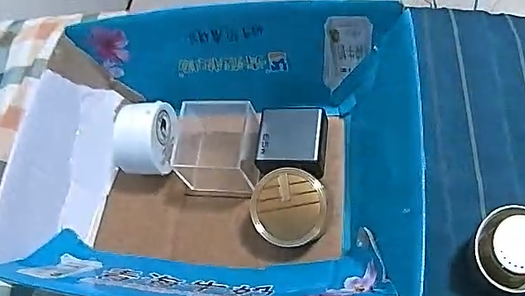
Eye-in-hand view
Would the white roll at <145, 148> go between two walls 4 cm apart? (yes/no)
No

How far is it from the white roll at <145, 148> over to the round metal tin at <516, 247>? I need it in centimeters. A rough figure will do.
Roughly 31 cm

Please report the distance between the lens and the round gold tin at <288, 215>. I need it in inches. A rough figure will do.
Roughly 15 in

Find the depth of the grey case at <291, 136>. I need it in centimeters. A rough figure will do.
Roughly 41 cm

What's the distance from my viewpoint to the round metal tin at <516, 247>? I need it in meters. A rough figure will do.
Roughly 0.33 m

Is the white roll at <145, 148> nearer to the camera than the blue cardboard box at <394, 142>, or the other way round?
The blue cardboard box

